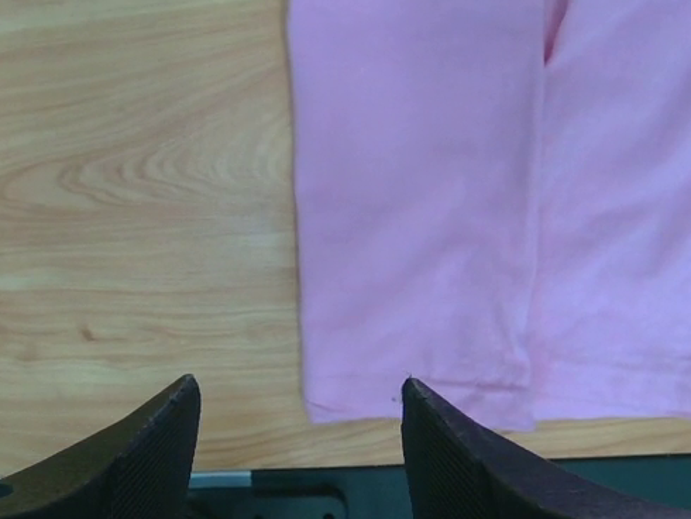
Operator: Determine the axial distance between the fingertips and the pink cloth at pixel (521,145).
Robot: 13.5 cm in the pointing direction.
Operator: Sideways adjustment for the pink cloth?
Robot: 9.7 cm right to line up with the pink cloth.
